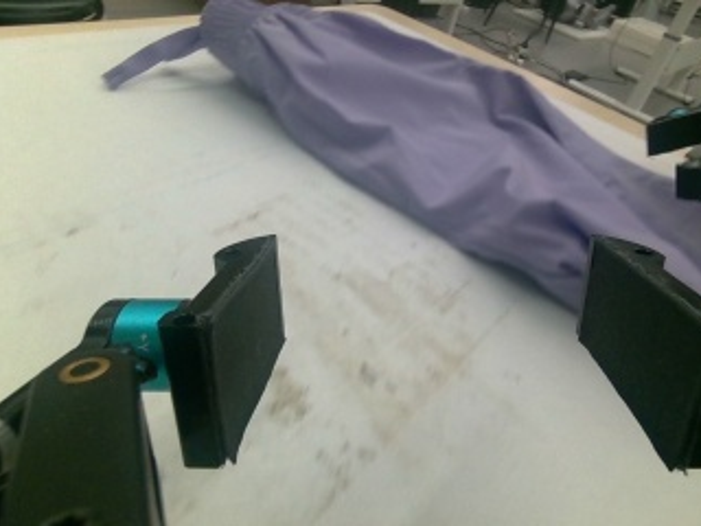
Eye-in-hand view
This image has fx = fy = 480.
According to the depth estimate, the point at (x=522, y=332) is 20.7 centimetres from the camera.
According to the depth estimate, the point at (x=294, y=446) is 15.3 centimetres from the camera.
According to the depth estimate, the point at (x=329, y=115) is 28.0 centimetres from the camera.
